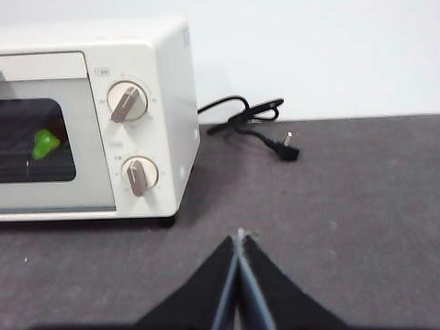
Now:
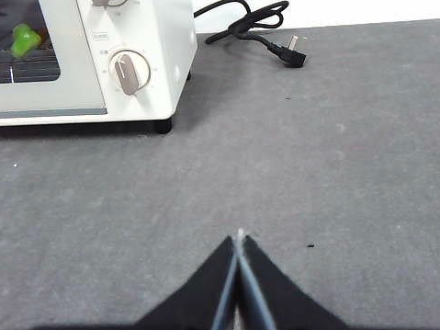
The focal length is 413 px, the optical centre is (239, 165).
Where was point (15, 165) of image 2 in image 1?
[25, 259]
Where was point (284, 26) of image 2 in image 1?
[279, 119]
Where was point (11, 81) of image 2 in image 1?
[28, 179]
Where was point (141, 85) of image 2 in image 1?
[149, 186]
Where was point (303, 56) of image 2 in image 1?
[297, 151]
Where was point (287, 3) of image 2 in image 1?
[282, 100]
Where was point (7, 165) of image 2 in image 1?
[18, 259]
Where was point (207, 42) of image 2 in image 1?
[208, 133]
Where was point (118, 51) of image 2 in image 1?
[130, 158]
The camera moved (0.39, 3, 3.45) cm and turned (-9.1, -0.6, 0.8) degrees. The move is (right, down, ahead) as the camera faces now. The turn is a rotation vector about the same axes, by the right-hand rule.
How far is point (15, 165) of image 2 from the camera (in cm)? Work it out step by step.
Same point in image 1: (25, 259)
Lens distortion: small
With the camera's turn undone = (25, 259) rotated by (9.1, 0.6, -0.8) degrees = (36, 194)
Parallax in y = 194 - 165 = 29 px
Pixels from centre = 194 - 165 = 29 px
Depth = (focal length · move down - pixels from centre · move ahead) / parallax = (413 · 3 - 29 · 3.45) / 29 = (1239 - 100.05) / 29 = 1138.95 / 29 = 39.3 cm
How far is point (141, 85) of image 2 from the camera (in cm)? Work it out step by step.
Same point in image 1: (149, 186)
Lens distortion: small
With the camera's turn undone = (149, 186) rotated by (9.1, 0.6, -0.8) degrees = (153, 121)
Parallax in y = 121 - 85 = 36 px
Pixels from centre = 121 - 165 = -44 px
Depth = (focal length · move down - pixels from centre · move ahead) / parallax = (413 · 3 - (-44) · 3.45) / 36 = (1239 - (-151.8)) / 36 = 1390.8 / 36 = 38.6 cm
